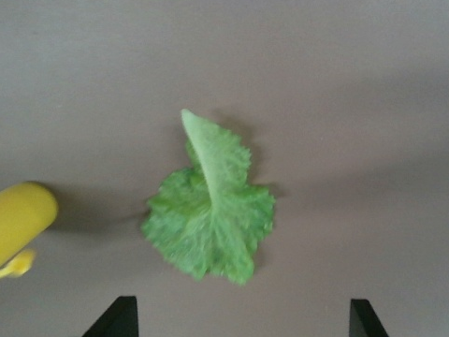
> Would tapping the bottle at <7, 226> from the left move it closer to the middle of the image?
yes
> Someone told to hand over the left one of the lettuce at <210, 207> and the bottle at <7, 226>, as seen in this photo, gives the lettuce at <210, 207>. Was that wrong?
yes
